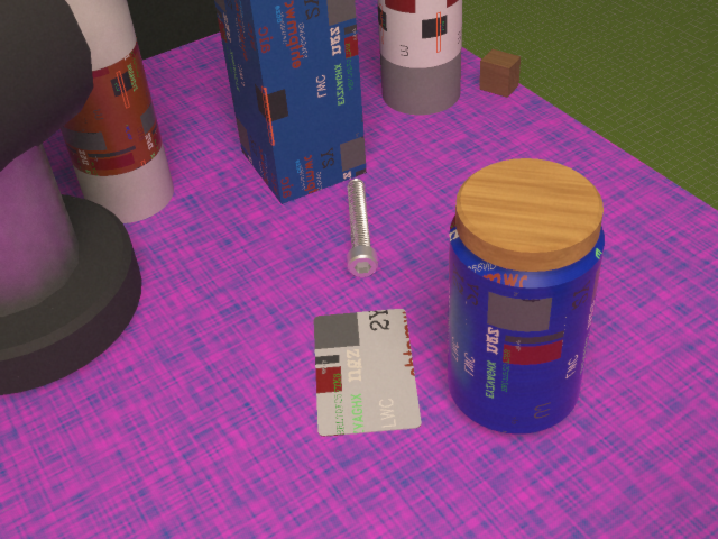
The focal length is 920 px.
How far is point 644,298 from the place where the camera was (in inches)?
21.06

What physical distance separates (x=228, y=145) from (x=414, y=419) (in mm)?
282

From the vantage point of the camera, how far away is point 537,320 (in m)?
0.406

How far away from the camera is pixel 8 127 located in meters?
0.436

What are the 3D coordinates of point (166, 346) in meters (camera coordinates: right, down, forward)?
(-0.111, 0.044, 0.530)

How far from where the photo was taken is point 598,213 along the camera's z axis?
1.294 feet

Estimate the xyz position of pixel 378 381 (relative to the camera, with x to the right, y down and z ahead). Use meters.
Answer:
(0.011, 0.061, 0.501)

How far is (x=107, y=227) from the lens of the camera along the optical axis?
556mm

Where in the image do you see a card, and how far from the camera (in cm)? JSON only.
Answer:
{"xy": [365, 373], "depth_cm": 50.5}

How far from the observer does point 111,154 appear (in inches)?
22.59

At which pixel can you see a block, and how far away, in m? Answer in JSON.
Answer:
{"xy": [499, 73], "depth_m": 0.682}

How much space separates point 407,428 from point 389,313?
0.271 feet

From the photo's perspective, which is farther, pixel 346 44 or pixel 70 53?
pixel 346 44

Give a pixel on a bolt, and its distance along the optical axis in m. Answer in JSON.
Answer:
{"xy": [359, 231], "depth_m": 0.571}

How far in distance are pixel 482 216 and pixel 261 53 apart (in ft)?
0.677

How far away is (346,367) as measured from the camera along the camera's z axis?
50.9 centimetres

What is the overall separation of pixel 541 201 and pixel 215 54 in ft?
1.440

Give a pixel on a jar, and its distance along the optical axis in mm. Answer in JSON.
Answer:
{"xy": [522, 292], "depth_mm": 395}

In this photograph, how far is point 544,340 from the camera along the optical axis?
41.6 cm

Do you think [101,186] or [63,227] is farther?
[101,186]

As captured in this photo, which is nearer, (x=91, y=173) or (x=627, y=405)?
(x=627, y=405)
